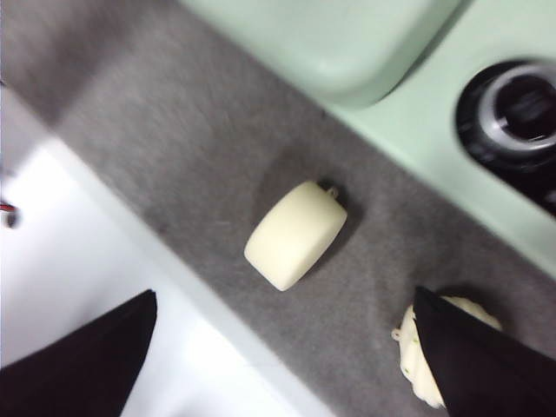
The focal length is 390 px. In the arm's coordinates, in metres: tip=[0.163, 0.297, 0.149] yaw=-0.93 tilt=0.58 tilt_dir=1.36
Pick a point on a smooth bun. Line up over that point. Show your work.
Smooth bun: pixel (295, 234)
Going straight down, the gripper lands at: (366, 267)
Gap right in the image ≈ -0.029 m
Gap up in the image ≈ 0.021 m
Image right, in the arm's axes = (cos(yaw), sin(yaw)) = (cos(-0.93), sin(-0.93)) = (0.598, -0.802)
Image up, in the arm's axes = (-sin(yaw), cos(yaw)) = (0.802, 0.598)
Move = gap right · image right + gap up · image up = -0.029 · (0.598, -0.802) + 0.021 · (0.802, 0.598) = (0.000, 0.036) m
Target = tip + move = (0.163, 0.297) + (0.000, 0.036) = (0.163, 0.333) m
Distance to move = √(0.000² + 0.036²) = 0.036 m
Lined up already (within 0.02 m)? 0.036 ≥ 0.02, so no
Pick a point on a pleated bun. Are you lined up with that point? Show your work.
Pleated bun: pixel (416, 360)
Going straight down, the gripper lands at: (366, 267)
Gap right in the image ≈ 0.031 m
Gap up in the image ≈ -0.043 m
Image right, in the arm's axes = (cos(yaw), sin(yaw)) = (cos(-0.93), sin(-0.93)) = (0.598, -0.802)
Image up, in the arm's axes = (-sin(yaw), cos(yaw)) = (0.802, 0.598)
Move = gap right · image right + gap up · image up = 0.031 · (0.598, -0.802) + (-0.043) · (0.802, 0.598) = (-0.016, -0.051) m
Target = tip + move = (0.163, 0.297) + (-0.016, -0.051) = (0.147, 0.246) m
Distance to move = √((-0.016)² + (-0.051)²) = 0.053 m
Lined up (within 0.02 m)? 0.053 ≥ 0.02, so no
